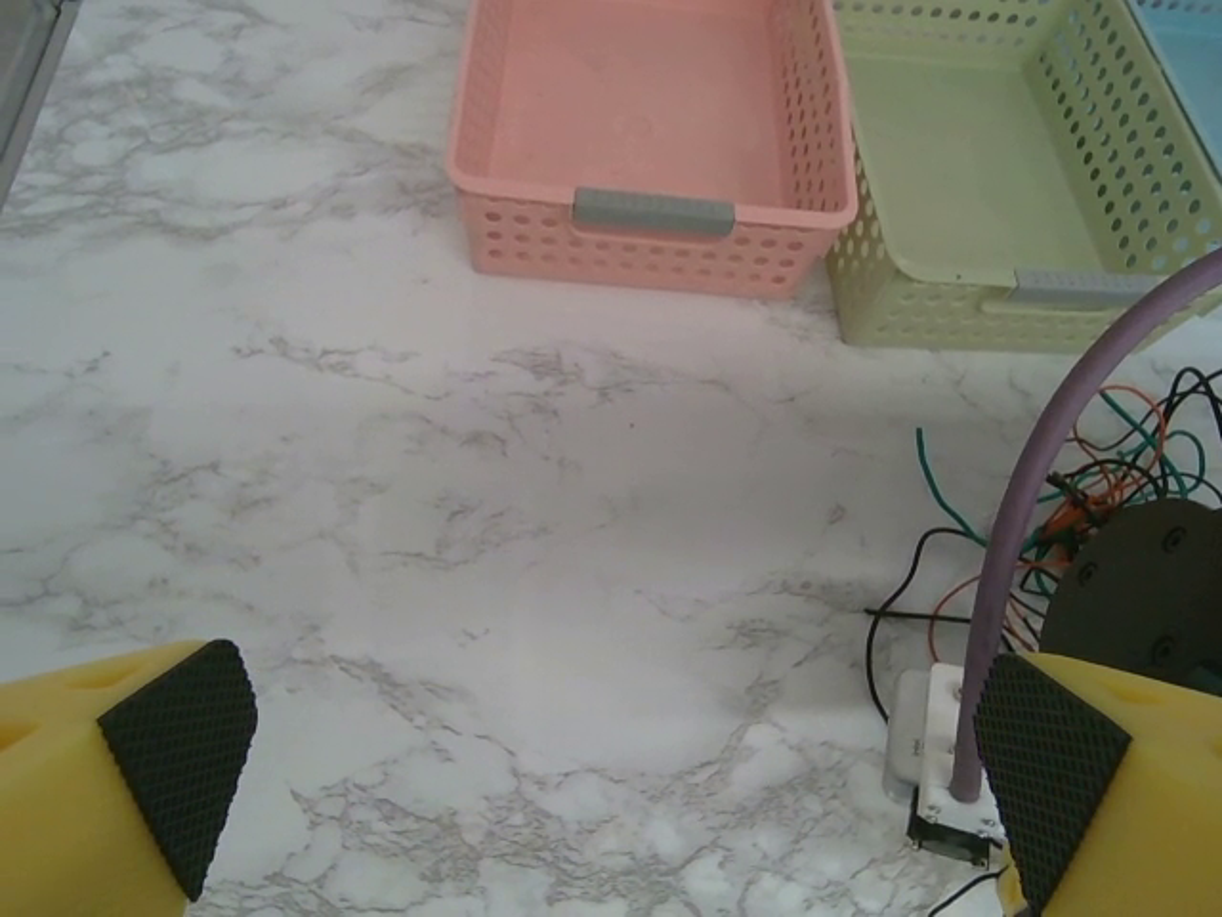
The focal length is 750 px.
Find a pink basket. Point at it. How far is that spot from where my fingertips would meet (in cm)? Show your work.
Where the fingertips would meet: pixel (616, 690), depth ≈ 9.5 cm
Pink basket: pixel (642, 142), depth ≈ 49.1 cm
Forward = object depth - fingertip depth = 49.1 - 9.5 = 39.6 cm
Right of the fingertips ≈ 2.2 cm
Down from the fingertips ≈ -23.8 cm
Distance = sqrt(forward^2 + right^2 + down^2) = sqrt(39.6^2 + 2.2^2 + (-23.8)^2) = 46.3 cm
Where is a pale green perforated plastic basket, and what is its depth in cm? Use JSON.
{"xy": [1037, 182], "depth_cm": 51.6}
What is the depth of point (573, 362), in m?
0.42
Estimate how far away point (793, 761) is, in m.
0.34
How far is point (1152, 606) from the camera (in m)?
0.17
